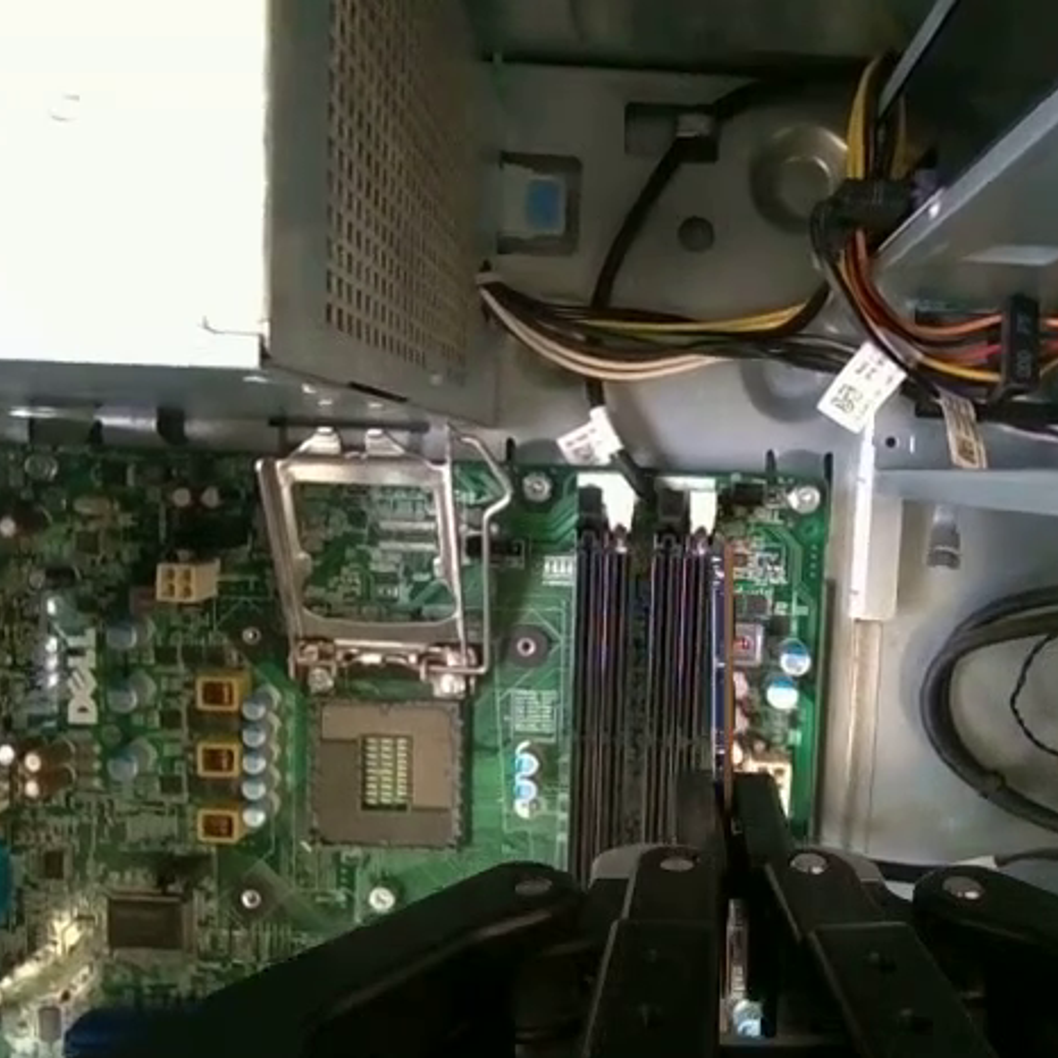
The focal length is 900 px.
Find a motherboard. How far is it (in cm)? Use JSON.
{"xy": [284, 698], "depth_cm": 24.5}
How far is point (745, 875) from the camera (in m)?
0.128
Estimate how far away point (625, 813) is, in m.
0.245
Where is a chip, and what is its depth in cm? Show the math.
Pixel: (139, 920)
Endpoints: (107, 922), (189, 922)
Size in pixels = 189 - 107 = 82 px
Real size ≈ 2.3 cm
Distance = focal length * real size / size in pixels = 900 * 2.3 / 82 = 25.2 cm
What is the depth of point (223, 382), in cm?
11.7
